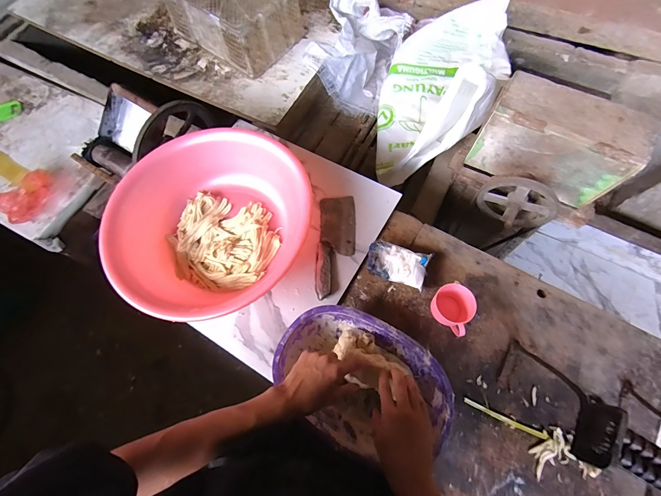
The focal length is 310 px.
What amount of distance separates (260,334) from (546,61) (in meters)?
1.544

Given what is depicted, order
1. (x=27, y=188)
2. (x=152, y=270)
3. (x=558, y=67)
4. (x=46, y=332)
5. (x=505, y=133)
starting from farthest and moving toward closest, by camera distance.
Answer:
(x=46, y=332)
(x=558, y=67)
(x=27, y=188)
(x=505, y=133)
(x=152, y=270)

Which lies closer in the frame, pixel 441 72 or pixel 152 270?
pixel 152 270

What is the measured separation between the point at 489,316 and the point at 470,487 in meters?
0.302

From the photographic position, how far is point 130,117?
0.875 meters

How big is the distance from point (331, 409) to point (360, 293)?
0.749 feet

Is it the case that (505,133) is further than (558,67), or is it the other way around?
(558,67)

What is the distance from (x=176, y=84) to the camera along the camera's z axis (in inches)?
49.67

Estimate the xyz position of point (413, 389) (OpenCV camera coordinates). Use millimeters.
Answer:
(128, 220, 486)

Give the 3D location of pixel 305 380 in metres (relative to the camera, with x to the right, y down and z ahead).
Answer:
(-0.037, 0.199, 0.471)

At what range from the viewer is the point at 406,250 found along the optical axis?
0.668 m

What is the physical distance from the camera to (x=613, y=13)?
1143 mm

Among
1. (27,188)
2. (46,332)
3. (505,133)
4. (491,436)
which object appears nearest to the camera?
(491,436)

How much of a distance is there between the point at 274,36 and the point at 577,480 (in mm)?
1522

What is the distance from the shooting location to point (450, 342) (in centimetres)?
63.0

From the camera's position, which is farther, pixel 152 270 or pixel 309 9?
pixel 309 9

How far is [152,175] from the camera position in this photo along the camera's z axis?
68.8 centimetres

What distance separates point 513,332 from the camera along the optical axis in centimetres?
63.4

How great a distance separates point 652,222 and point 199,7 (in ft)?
7.363

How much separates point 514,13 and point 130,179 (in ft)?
5.011

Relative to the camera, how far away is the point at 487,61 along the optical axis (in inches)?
45.72

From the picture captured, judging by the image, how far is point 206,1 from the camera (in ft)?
3.813

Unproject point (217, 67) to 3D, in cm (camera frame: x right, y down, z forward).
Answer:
(-45.4, -72.5, 125.8)
